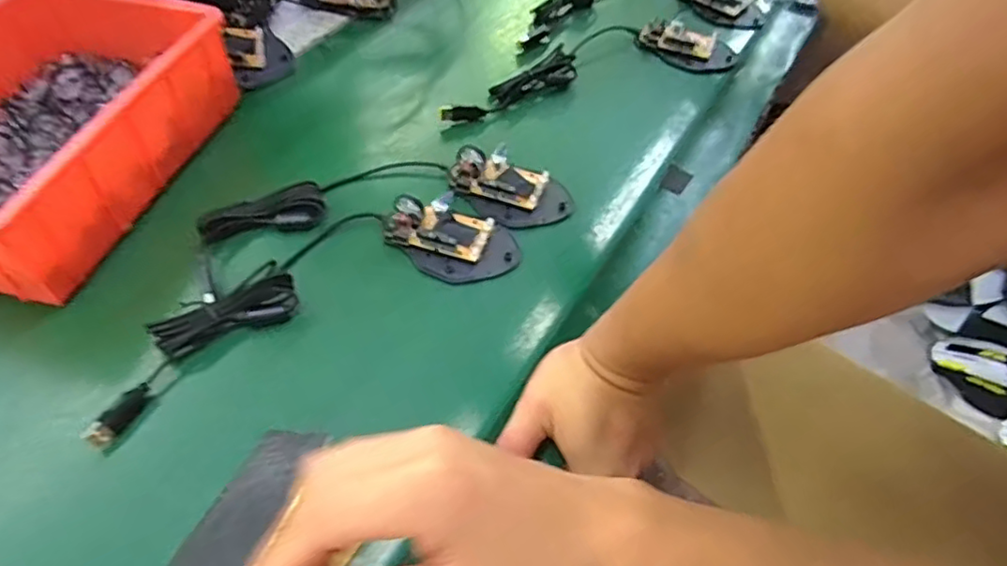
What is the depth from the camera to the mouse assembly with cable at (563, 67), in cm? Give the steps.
Edge pixels: (439, 110), (734, 50)
True size across the view ≈ 31.6 cm
Size in pixels = √((734 - 439)² + (110 - 50)²) = 301 px
Focal length ≈ 620 px
Depth = focal length × true size / size in pixels = 620 × 31.6 / 301 = 65.1 cm
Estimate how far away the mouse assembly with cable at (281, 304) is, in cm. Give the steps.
Edge pixels: (87, 431), (515, 240)
True size across the view ≈ 34.3 cm
Size in pixels = √((515 - 87)² + (431 - 240)²) = 469 px
Depth = focal length × true size / size in pixels = 620 × 34.3 / 469 = 45.3 cm
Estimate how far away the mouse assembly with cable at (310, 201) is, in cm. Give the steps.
Edge pixels: (197, 220), (568, 198)
True size across the view ≈ 31.1 cm
Size in pixels = √((568 - 197)² + (220 - 198)²) = 372 px
Depth = focal length × true size / size in pixels = 620 × 31.1 / 372 = 51.8 cm
